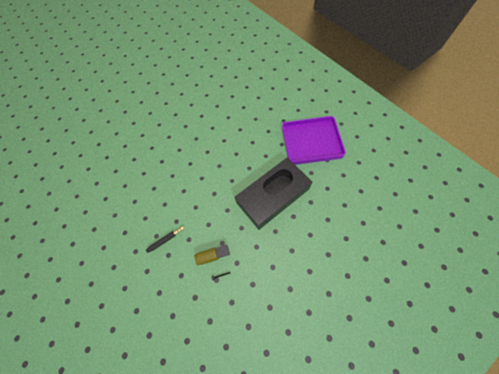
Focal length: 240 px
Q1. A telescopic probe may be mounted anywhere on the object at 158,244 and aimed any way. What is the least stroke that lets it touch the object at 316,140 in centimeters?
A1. 16.5 cm

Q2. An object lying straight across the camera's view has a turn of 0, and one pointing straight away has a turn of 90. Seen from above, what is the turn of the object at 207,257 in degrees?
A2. 16 degrees

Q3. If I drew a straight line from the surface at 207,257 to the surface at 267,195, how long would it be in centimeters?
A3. 10.0 cm

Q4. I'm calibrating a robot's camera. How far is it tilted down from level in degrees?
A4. 67 degrees

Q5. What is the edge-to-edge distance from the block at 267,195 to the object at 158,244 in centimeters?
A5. 7.3 cm

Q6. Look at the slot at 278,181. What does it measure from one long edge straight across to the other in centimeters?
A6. 2.4 cm

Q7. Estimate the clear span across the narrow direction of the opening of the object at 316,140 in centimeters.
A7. 6.4 cm

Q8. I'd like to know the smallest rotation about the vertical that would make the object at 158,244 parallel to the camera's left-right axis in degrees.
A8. 35 degrees

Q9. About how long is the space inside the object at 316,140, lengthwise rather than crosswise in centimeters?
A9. 7.4 cm

